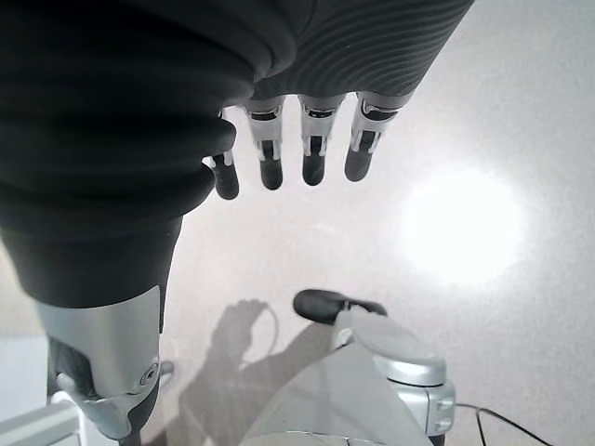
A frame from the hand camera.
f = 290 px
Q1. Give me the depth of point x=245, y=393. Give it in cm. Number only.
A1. 53.6

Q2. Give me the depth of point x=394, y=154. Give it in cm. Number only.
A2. 49.8

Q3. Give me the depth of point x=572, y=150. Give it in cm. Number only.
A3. 42.2

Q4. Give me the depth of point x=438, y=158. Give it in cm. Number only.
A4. 47.7

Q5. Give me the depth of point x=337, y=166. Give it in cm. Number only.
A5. 52.3

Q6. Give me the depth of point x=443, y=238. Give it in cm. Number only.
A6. 46.6

